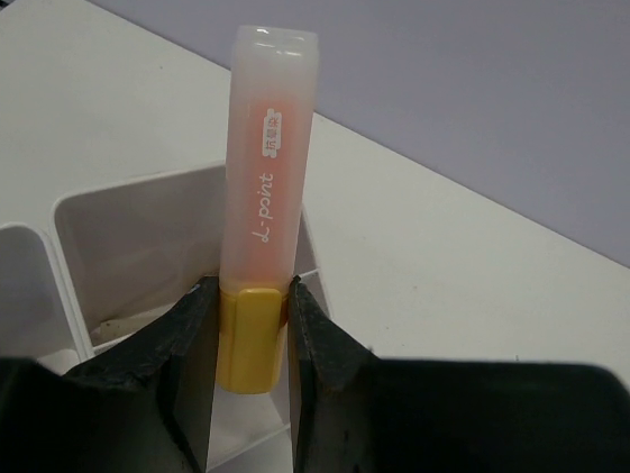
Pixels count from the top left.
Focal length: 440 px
How much jaw opening does the orange marker require (inches)? Leave out the unit. -> 0.9
How long is the orange marker from one end to the other (inches)? Leave out the unit. -> 4.3
How far is the orange marker from me, looking through this camera (inches)? Leave out the unit. -> 4.6
